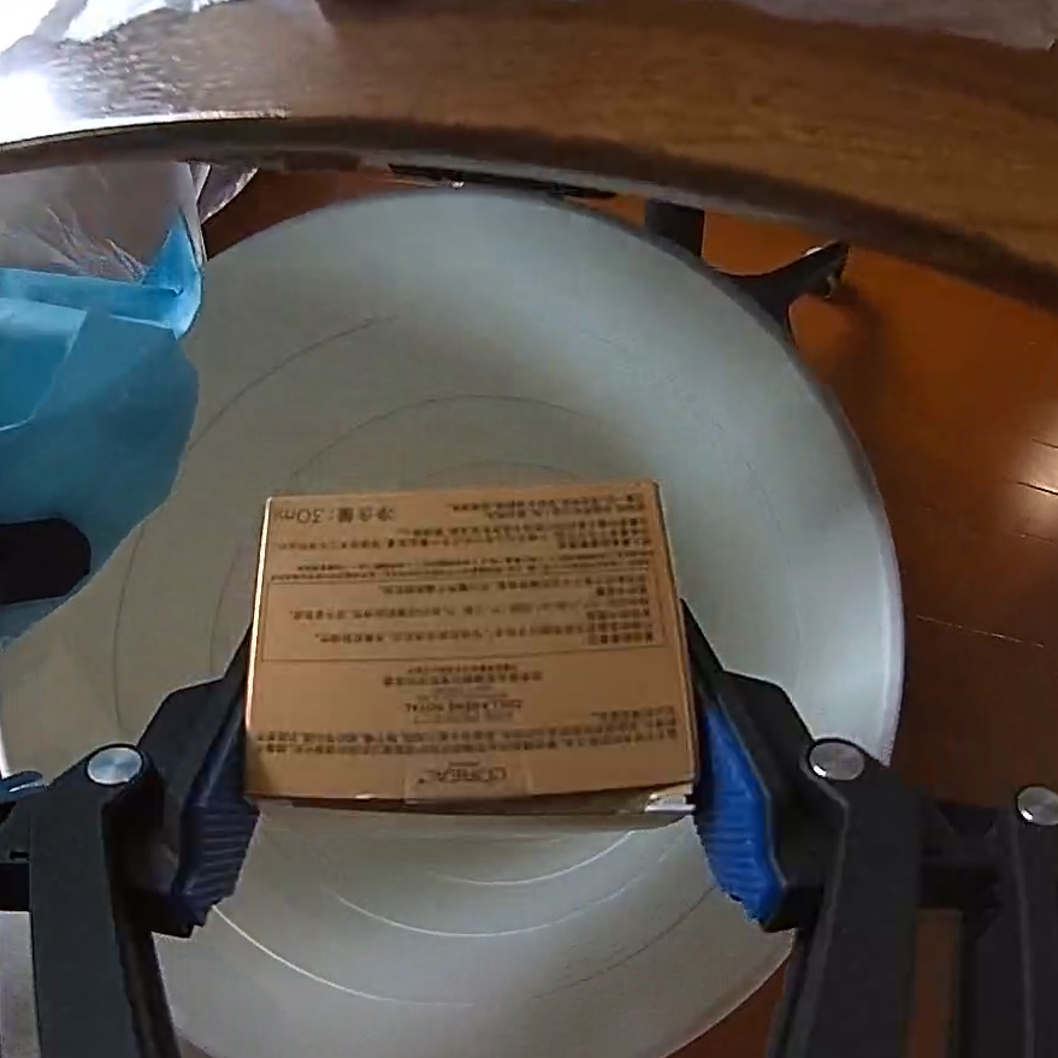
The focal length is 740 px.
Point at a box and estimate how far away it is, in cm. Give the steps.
Location: (483, 645)
Edges: (250, 650), (684, 650)
Size in the image = 684 - 250 = 434 px
Real size: about 5.8 cm
Depth = focal length * real size / size in the image = 740 * 5.8 / 434 = 9.9 cm
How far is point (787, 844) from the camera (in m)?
0.067
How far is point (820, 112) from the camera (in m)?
0.097
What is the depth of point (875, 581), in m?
0.158
